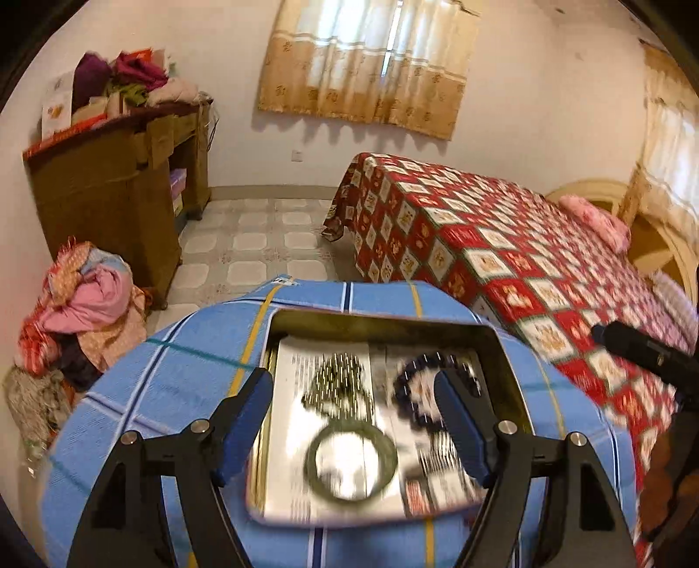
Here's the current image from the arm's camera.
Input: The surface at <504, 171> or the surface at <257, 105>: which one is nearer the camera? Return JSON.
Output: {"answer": "surface at <257, 105>"}
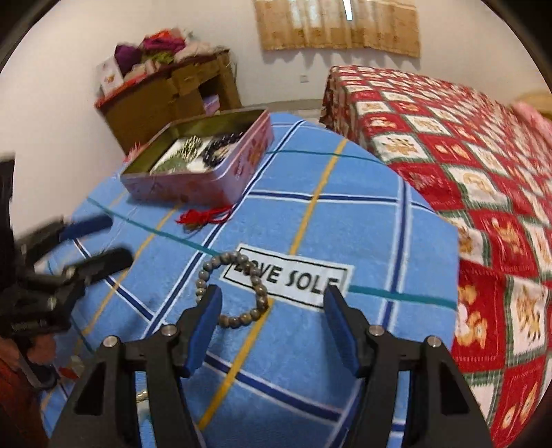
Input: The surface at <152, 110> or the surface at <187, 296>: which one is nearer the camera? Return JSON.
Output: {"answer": "surface at <187, 296>"}
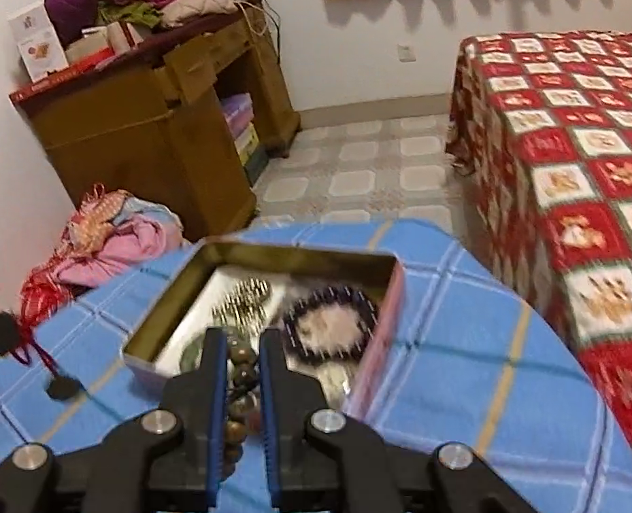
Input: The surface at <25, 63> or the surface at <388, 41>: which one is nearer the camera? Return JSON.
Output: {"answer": "surface at <25, 63>"}
